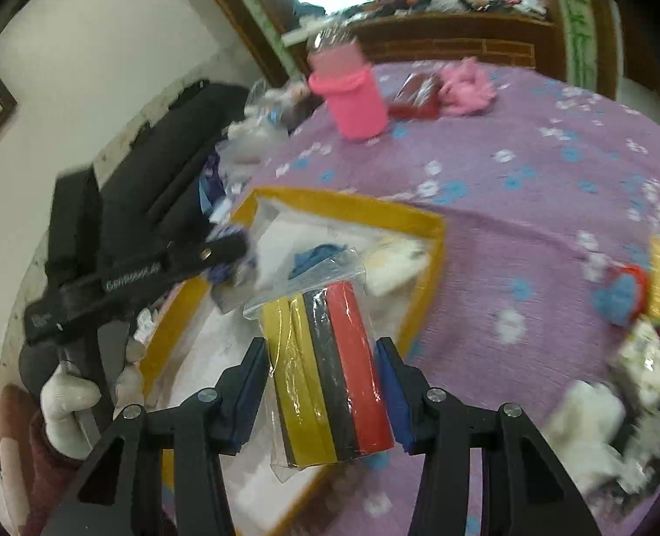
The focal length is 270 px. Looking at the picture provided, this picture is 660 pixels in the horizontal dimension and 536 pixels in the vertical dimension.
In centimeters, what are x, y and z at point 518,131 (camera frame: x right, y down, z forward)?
(25.0, -18.2, 25.5)

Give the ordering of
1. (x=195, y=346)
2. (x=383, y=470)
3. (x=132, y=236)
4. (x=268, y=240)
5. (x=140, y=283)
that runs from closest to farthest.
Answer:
(x=140, y=283) < (x=383, y=470) < (x=195, y=346) < (x=268, y=240) < (x=132, y=236)

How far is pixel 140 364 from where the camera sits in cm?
23.1

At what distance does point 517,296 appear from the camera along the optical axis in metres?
0.171

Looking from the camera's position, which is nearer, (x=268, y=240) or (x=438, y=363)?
(x=438, y=363)

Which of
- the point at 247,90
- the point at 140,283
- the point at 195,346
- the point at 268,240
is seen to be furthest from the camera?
the point at 247,90

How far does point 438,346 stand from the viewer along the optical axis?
179mm

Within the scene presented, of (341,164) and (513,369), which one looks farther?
(341,164)

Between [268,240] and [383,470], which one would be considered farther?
[268,240]

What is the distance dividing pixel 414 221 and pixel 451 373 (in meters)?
0.122

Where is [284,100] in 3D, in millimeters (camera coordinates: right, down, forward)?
(-182, -702, 950)

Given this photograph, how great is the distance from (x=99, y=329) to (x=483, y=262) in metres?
0.282

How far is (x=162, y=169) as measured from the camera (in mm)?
910

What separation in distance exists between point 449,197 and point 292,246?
17.4cm

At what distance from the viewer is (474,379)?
156 mm

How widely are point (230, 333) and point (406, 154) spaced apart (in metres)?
0.291

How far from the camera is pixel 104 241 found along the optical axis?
0.775 m

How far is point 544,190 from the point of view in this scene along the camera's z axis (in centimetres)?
20.3

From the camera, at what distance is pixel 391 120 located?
0.358m

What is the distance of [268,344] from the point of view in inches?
4.85

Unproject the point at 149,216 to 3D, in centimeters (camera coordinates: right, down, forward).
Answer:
(-71.9, -21.2, 88.4)

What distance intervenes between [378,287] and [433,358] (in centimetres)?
6.7

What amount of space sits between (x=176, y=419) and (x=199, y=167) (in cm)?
118.6
